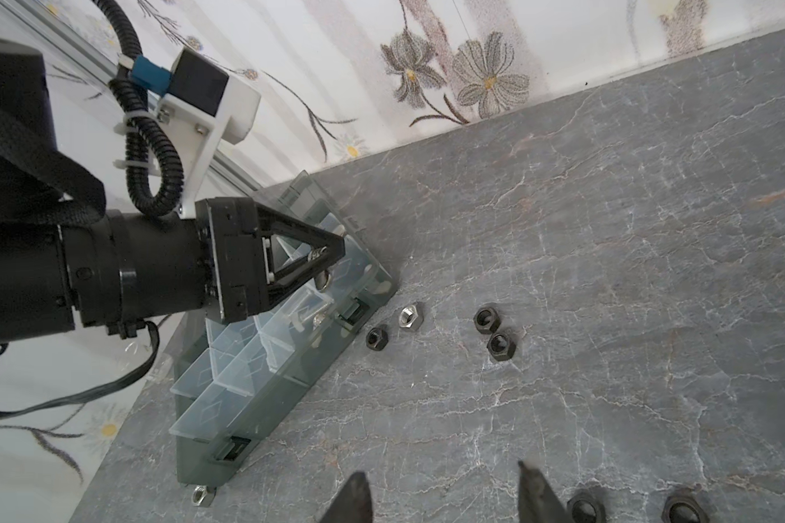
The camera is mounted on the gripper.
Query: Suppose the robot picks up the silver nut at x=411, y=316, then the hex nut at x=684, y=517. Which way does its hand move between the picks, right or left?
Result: Right.
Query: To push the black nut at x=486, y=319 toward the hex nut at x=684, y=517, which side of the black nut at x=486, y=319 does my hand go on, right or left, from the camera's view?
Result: Left.
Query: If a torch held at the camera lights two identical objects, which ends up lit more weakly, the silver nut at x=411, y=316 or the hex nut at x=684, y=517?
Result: The silver nut.
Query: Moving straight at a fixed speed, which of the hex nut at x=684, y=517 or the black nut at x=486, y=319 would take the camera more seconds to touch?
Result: The black nut.
